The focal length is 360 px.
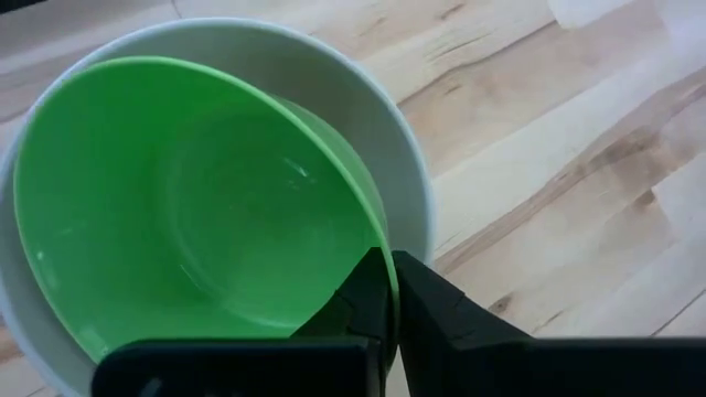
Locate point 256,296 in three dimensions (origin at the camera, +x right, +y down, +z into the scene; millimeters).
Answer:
(-39, 37, 141)

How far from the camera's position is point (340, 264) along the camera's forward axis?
0.434 feet

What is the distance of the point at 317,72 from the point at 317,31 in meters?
0.085

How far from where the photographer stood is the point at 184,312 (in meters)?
0.135

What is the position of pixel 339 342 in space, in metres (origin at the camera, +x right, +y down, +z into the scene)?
(-0.002, 0.014, 0.036)

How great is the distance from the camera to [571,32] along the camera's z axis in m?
0.267

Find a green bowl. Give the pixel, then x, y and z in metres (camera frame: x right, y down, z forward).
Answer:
(200, 210), at (-0.060, 0.003, 0.138)

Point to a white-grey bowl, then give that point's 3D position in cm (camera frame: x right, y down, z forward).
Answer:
(410, 165), at (2.4, -1.6, 15.6)

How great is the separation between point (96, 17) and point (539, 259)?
30.7 cm

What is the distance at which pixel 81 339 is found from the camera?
0.113m

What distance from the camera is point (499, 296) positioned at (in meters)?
0.232

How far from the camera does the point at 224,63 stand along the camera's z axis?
15.0cm

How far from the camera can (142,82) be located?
10.2 cm

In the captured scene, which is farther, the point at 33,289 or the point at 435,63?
the point at 435,63

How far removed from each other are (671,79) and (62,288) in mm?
410

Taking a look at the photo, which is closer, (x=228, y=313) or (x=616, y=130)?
(x=228, y=313)

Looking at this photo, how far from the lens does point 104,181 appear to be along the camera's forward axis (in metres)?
0.120

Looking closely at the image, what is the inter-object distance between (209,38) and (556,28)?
25.1cm

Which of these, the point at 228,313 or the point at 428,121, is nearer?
the point at 228,313
